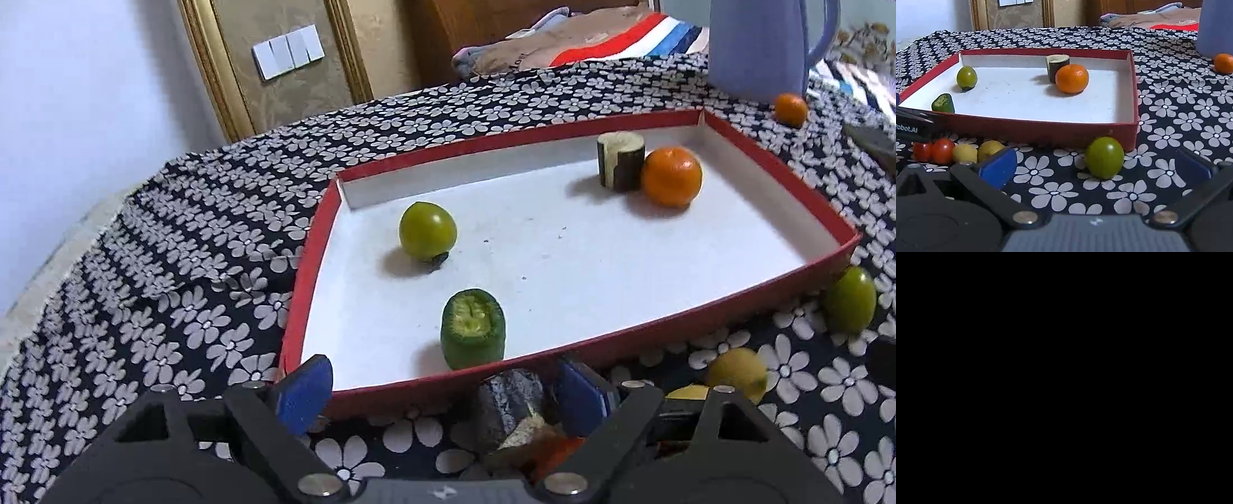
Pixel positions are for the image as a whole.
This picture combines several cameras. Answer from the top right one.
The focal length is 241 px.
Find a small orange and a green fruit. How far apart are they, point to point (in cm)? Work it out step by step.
Small orange: at (1225, 63), depth ≈ 38.4 cm
Green fruit: at (1105, 157), depth ≈ 18.2 cm
Gap across the image ≈ 24.7 cm
Depth gap = 38.4 - 18.2 = 20.2 cm
Straight-line distance = sqrt(gap across the image^2 + depth gap^2) = sqrt(24.7^2 + 20.2^2) = 31.9 cm
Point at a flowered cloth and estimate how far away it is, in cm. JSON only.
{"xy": [1199, 112], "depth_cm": 28.1}
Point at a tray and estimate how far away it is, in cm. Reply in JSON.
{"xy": [1045, 126], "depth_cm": 21.7}
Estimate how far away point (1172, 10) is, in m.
1.420
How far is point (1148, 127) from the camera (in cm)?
25.8
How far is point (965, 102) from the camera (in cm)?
30.5
